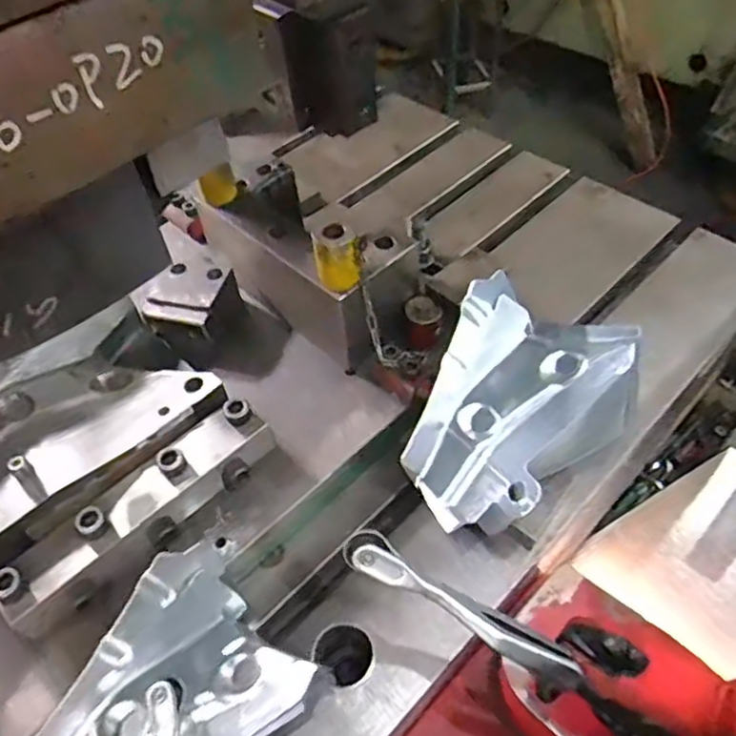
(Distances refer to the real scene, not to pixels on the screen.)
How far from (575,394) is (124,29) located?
422mm

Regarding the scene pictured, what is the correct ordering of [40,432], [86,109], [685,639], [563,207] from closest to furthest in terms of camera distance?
1. [86,109]
2. [40,432]
3. [685,639]
4. [563,207]

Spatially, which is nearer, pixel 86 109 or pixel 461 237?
pixel 86 109

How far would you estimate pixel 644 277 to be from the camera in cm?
83.2

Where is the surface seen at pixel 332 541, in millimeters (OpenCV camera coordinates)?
(-33, 160, 609)

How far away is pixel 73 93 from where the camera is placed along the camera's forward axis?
323mm

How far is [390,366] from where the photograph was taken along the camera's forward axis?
0.663 meters

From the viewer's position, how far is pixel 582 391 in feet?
1.833

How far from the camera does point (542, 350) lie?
608 millimetres

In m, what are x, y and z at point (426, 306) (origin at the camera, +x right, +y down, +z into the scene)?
(0.060, -0.063, 0.674)

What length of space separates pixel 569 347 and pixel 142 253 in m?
0.366

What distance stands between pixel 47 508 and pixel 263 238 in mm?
318

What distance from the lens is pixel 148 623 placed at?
0.534 m

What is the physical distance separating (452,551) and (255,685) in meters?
0.210

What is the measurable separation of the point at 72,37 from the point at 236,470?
374mm

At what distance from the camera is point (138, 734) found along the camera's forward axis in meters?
0.474

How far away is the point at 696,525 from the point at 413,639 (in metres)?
0.452

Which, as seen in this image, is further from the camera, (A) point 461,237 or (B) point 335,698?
(A) point 461,237

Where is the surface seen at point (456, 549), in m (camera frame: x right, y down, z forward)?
(0.081, 0.166, 0.605)

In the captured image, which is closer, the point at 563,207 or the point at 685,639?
the point at 685,639

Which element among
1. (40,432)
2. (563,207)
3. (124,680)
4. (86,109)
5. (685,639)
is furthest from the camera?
(563,207)

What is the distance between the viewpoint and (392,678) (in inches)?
21.22

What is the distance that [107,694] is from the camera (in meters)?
0.494
